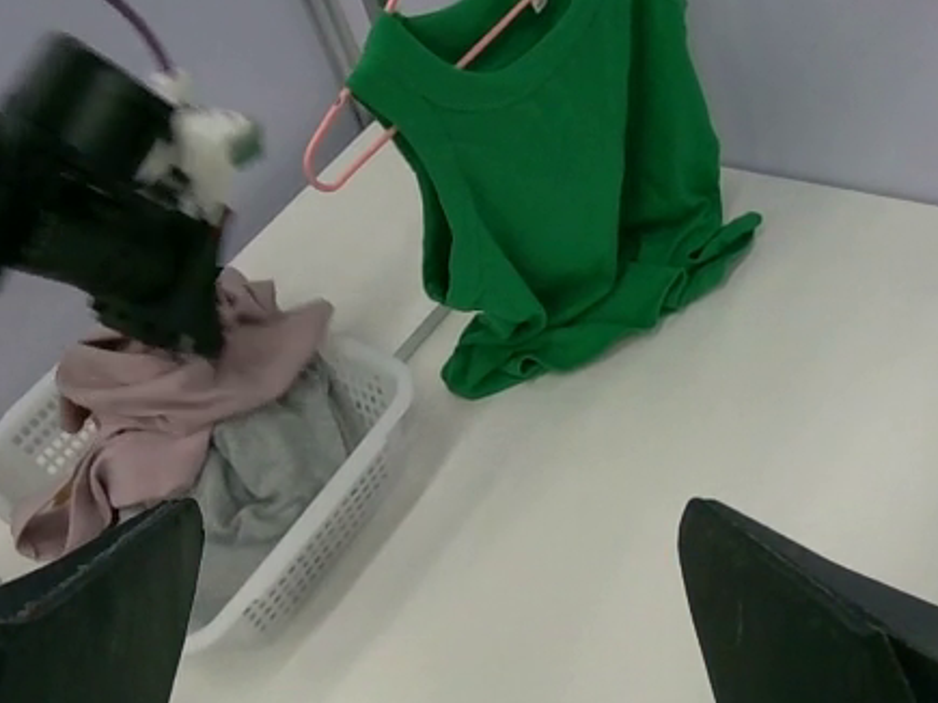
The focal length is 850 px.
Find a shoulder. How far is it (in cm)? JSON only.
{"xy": [408, 74], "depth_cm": 47.6}
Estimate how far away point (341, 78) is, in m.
1.047
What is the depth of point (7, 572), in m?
0.779
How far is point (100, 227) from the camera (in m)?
0.463
